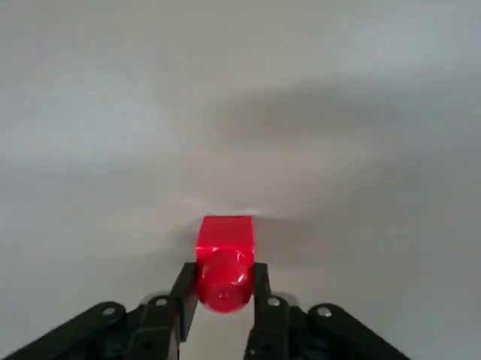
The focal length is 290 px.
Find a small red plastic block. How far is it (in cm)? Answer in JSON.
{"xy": [226, 241], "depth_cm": 15.0}
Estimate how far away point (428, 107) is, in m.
0.163
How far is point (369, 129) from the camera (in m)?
0.167
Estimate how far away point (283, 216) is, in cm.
18.0
